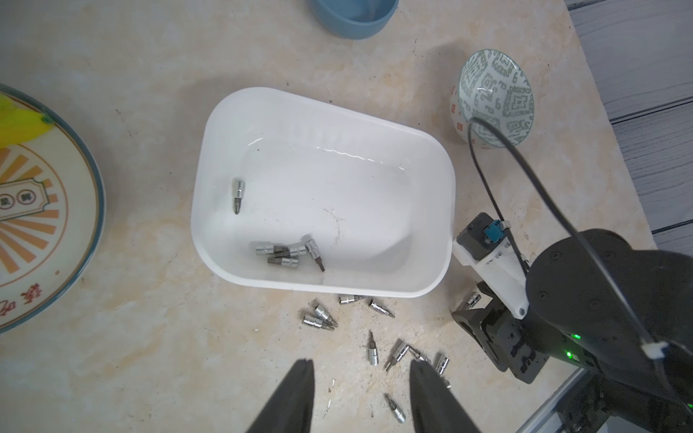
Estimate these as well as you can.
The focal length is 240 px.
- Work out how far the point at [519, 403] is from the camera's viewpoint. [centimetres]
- Close to 34.7 centimetres.
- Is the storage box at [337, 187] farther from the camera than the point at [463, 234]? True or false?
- true
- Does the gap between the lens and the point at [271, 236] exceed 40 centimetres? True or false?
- false
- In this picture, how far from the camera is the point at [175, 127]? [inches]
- I'd estimate 9.9 inches.
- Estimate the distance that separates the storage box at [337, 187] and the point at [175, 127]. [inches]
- Straight line: 7.0 inches.
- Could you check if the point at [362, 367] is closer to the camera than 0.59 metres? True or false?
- true
